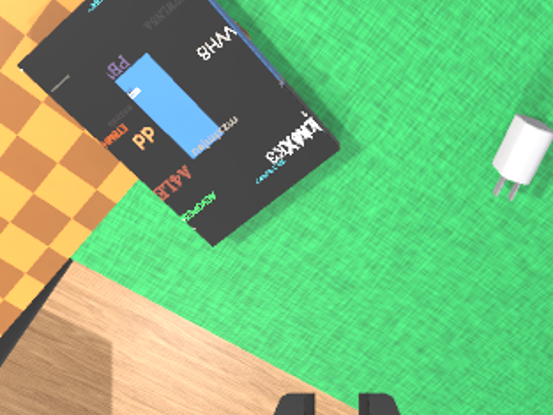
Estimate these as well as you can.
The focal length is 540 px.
depth of the book at pixel [181, 94]

15.0 inches.

Please report the distance between the lens and the spot at [255, 154].

15.7 inches.

Are the camera and the spot at [62, 308] separated by more than 33 inches? Answer yes or no.

Yes.

